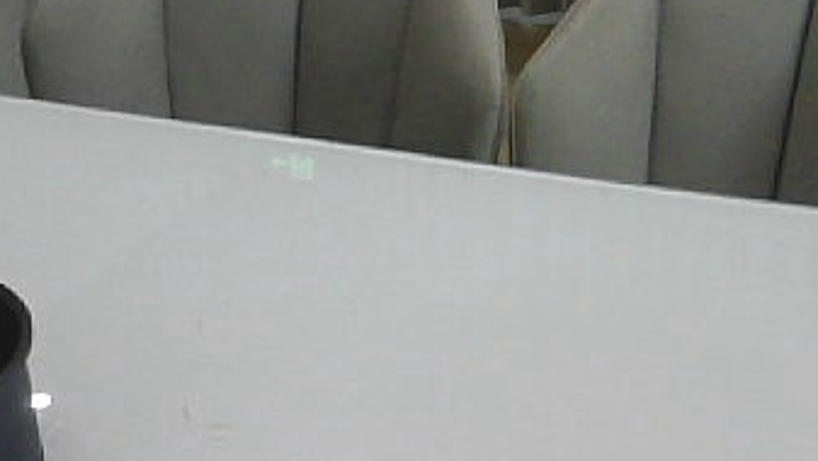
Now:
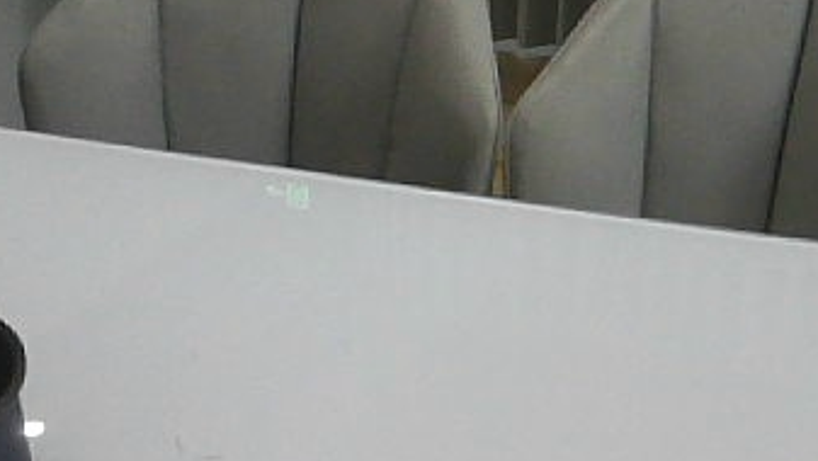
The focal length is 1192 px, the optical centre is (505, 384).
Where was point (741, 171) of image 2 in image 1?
[747, 137]
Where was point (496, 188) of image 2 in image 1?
[501, 155]
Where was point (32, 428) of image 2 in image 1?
[40, 398]
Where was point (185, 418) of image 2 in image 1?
[191, 387]
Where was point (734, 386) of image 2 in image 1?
[740, 355]
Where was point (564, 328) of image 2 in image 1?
[570, 297]
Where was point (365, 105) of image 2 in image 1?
[369, 72]
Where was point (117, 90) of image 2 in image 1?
[120, 58]
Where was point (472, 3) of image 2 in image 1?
out of view
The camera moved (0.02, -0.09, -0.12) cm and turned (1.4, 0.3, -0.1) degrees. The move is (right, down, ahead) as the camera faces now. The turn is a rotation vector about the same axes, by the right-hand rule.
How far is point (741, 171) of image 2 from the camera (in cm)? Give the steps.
Same point in image 1: (747, 137)
Lens distortion: small
Corrected for the turn = (747, 137) rotated by (-1.4, -0.3, 0.1) degrees = (740, 168)
Disparity in y = 168 - 171 = -3 px, too small to triangulate
Depth by eye ≈ 114.8 cm
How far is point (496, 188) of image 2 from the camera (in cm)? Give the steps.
Same point in image 1: (501, 155)
Lens distortion: small
Corrected for the turn = (501, 155) rotated by (-1.4, -0.3, 0.1) degrees = (495, 185)
Disparity in y = 185 - 188 = -3 px, too small to triangulate
Depth by eye ≈ 112.2 cm
